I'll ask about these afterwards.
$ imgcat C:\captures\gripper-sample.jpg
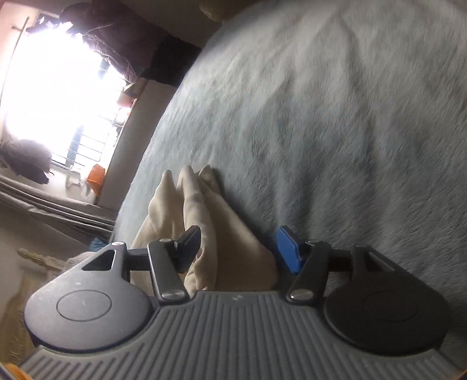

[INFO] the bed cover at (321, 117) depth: 0.225 metres
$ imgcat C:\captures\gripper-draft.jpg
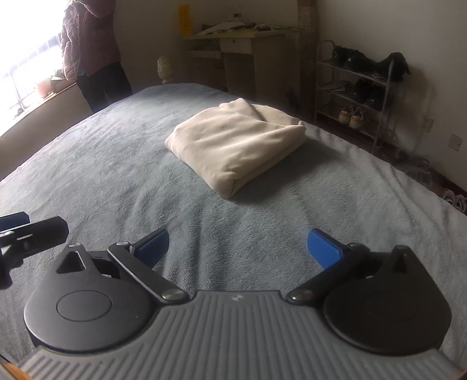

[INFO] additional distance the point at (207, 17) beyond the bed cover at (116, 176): 0.991 metres
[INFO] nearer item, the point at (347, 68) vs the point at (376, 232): The point at (376, 232)
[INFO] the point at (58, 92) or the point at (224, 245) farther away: The point at (58, 92)
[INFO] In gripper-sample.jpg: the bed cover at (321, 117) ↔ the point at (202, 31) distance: 1.381 metres
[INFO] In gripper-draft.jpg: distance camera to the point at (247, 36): 1.051 metres
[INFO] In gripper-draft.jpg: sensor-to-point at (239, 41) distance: 1.119 metres
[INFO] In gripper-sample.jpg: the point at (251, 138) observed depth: 0.317 metres
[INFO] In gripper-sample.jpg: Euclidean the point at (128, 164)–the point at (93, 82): 1.117 metres
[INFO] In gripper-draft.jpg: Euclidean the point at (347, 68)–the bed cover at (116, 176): 1.154 metres
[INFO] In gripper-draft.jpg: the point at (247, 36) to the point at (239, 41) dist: 0.080 metres
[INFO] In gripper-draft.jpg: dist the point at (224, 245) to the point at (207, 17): 1.875 metres
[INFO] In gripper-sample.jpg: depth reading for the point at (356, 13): 0.219 metres
